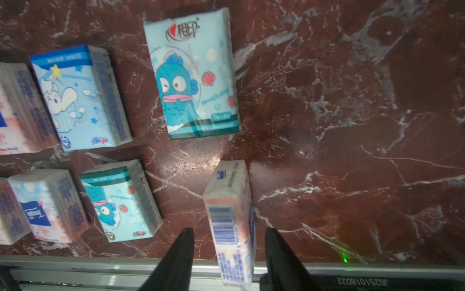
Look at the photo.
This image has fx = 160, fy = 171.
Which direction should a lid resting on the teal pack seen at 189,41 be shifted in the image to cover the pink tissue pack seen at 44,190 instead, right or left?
left
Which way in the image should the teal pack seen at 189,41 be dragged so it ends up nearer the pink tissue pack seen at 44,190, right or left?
left
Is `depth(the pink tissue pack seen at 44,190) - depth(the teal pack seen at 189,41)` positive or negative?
positive
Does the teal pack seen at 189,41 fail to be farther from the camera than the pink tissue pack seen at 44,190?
yes
